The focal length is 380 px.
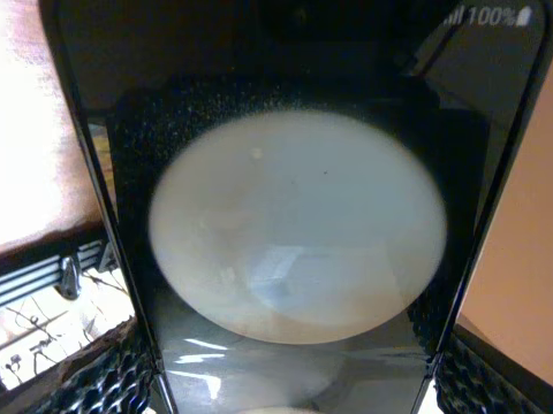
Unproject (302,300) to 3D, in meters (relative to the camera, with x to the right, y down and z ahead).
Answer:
(0.006, 0.021, 0.082)

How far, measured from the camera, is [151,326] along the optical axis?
0.090m

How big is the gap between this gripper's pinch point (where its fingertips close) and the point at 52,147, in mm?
315

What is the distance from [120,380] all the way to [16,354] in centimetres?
47.9

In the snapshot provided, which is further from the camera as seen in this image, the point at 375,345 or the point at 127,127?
the point at 375,345

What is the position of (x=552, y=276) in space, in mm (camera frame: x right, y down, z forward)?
(537, 136, 687)

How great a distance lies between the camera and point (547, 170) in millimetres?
646

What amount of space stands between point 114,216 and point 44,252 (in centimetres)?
39.5

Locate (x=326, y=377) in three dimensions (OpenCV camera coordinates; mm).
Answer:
(13, 45, 97)

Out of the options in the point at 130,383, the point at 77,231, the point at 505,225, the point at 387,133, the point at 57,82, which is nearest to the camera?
the point at 387,133

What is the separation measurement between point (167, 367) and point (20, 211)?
32.5 centimetres

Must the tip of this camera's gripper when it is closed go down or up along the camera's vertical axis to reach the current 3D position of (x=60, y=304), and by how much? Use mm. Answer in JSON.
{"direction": "down", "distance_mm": 84}

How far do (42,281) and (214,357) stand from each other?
0.406 m

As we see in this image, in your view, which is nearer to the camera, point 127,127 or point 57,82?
point 127,127

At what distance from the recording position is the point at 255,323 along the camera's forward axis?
87mm

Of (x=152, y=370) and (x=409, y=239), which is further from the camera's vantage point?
(x=152, y=370)

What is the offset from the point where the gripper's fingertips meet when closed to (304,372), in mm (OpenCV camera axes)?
(2, 9, 1)

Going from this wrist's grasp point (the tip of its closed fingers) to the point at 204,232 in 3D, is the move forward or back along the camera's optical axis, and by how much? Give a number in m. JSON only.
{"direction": "back", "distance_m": 0.020}

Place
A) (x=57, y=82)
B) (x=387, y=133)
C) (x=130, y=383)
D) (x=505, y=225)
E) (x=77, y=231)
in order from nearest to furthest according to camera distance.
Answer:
(x=387, y=133) < (x=130, y=383) < (x=57, y=82) < (x=77, y=231) < (x=505, y=225)

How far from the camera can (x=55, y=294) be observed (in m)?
0.454

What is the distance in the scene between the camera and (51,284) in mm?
438

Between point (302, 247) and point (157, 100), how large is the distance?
0.124 ft

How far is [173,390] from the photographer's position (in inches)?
4.11

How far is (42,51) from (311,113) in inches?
10.87

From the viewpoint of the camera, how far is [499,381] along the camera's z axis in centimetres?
6.7

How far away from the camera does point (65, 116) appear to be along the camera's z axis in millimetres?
315

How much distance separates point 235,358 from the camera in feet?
0.312
